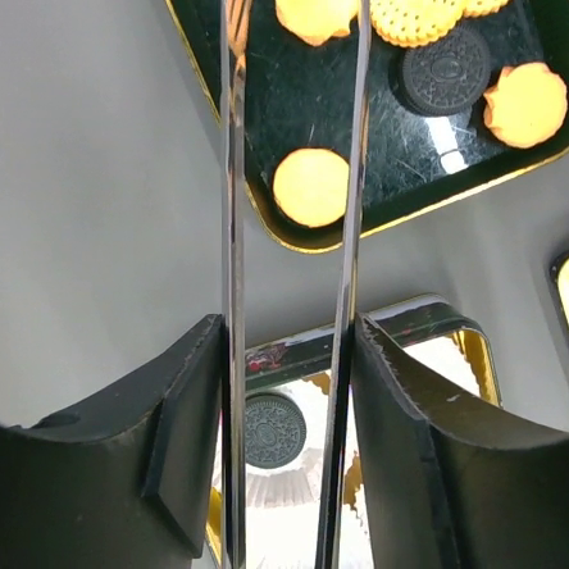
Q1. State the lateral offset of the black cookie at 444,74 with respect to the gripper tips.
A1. Roughly 7.9cm to the right for the black cookie at 444,74.

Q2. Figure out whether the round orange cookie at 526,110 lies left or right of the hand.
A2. Right for the round orange cookie at 526,110.

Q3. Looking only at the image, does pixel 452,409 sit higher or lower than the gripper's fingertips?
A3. In the image, pixel 452,409 appears lower than the gripper's fingertips.

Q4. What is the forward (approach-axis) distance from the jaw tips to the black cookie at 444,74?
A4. 15.3cm in the pointing direction.

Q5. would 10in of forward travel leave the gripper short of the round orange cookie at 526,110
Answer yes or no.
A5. no

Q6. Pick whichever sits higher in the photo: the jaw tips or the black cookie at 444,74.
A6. In the photo, the black cookie at 444,74 appears higher than the jaw tips.

